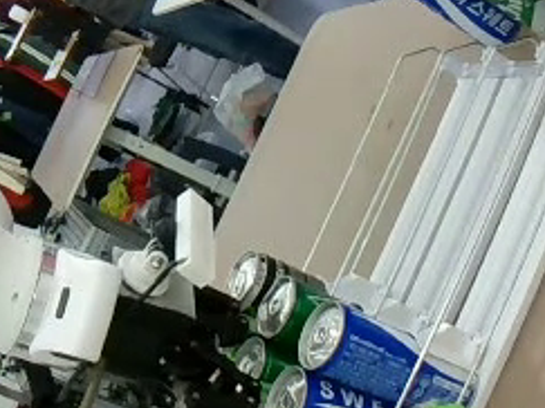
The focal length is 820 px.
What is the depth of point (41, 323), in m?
0.529
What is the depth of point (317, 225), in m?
0.956
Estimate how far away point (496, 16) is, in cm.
73.1
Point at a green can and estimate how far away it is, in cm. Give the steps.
Position in the image: (281, 314)
Opposite edges: (269, 341), (306, 285)
Size in the image = sqrt((306 - 269)^2 + (341 - 285)^2) = 67 px
Actual size ≈ 5.3 cm
Depth = focal length * actual size / size in the image = 820 * 5.3 / 67 = 64.9 cm
